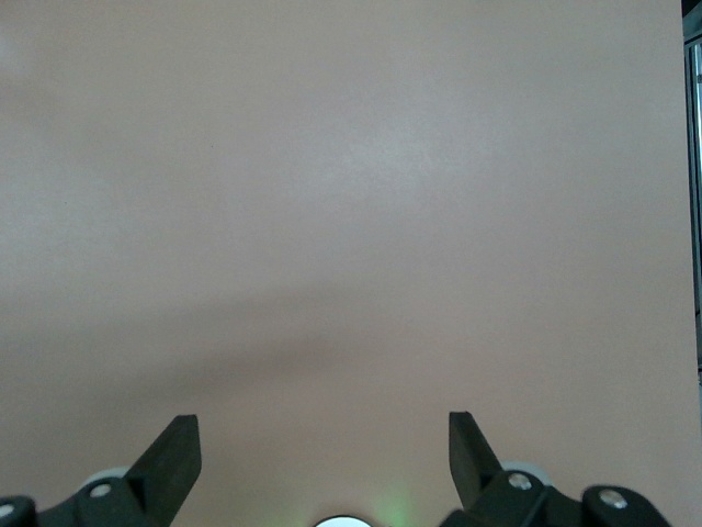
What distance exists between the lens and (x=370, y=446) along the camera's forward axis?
0.732 m

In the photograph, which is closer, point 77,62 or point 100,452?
point 77,62

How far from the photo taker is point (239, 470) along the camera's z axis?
2.390ft

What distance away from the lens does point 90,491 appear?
10.2 cm

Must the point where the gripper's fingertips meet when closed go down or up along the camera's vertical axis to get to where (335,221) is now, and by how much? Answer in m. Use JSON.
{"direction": "up", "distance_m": 0.131}

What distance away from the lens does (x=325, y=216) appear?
0.685 m

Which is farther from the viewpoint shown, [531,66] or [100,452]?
[100,452]

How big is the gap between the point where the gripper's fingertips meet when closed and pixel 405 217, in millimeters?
551

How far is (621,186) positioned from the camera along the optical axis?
0.696 metres

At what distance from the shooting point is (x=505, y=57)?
0.666 m

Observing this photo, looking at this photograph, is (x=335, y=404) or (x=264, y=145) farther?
(x=335, y=404)

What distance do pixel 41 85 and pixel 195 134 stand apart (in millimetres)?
244

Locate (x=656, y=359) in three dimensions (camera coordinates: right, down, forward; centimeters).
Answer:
(52.9, 16.5, 73.4)

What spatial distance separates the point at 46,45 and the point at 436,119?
0.606 metres

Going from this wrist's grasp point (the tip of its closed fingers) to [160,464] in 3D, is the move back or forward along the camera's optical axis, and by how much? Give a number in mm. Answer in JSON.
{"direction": "back", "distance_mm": 44}

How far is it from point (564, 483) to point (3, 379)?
97.7 cm

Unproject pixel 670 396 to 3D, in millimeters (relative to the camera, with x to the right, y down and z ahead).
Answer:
(561, 233, 743)

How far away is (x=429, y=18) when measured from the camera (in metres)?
0.655

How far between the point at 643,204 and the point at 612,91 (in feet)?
0.630

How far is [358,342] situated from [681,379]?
575mm

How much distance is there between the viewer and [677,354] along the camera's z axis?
2.409ft

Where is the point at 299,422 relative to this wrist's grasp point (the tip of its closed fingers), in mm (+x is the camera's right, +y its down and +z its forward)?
(-81, 208, 558)

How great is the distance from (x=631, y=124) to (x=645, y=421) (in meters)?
0.514

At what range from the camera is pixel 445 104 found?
0.671 metres

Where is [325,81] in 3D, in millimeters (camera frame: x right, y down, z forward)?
(-44, -286, 660)
